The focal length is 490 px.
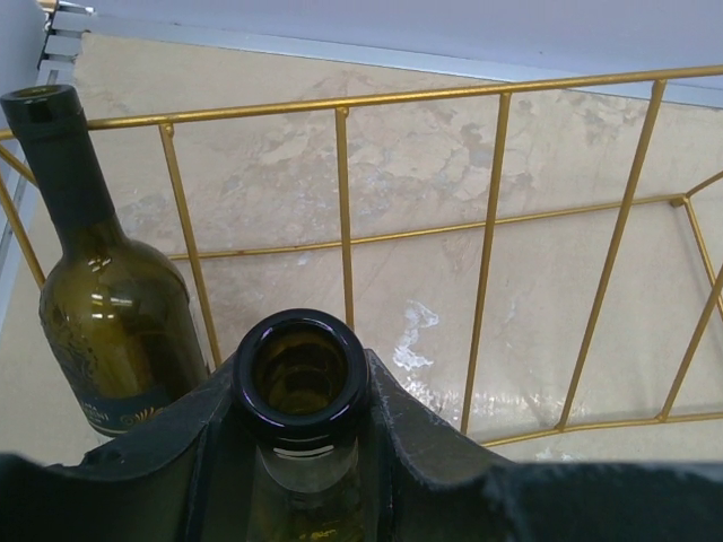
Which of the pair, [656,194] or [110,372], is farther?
[656,194]

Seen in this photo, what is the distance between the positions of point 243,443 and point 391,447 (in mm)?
25

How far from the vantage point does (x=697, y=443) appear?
0.422 m

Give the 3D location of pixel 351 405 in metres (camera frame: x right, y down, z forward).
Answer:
(-0.002, 0.027, 0.097)

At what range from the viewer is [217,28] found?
488mm

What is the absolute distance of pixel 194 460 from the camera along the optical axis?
6.7 centimetres

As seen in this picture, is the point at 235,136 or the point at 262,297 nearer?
the point at 262,297

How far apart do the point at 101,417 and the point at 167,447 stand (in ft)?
0.706

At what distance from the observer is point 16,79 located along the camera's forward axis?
0.463 meters

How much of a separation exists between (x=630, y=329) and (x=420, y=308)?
0.621ft

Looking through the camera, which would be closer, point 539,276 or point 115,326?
point 115,326

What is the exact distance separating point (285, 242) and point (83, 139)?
23.6 centimetres

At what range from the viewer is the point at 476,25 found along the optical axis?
480 mm

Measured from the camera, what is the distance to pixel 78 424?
378mm

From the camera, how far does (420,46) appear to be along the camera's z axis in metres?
0.502

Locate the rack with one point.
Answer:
[486, 226]

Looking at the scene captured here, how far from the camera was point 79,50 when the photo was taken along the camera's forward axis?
0.466m

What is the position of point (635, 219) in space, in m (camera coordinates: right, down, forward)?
(0.258, -0.048, 0.471)
